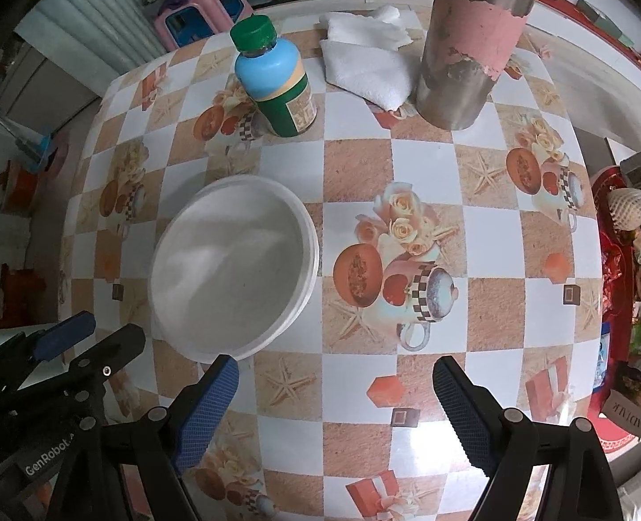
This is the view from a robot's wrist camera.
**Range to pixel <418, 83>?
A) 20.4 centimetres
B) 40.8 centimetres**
A

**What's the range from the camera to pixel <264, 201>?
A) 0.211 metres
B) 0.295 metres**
A

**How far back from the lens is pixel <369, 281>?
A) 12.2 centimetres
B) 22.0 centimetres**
B

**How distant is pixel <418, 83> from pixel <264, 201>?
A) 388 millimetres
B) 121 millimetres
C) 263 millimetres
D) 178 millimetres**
D

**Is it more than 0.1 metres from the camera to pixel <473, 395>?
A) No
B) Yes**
A

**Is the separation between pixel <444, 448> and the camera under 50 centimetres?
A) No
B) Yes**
B

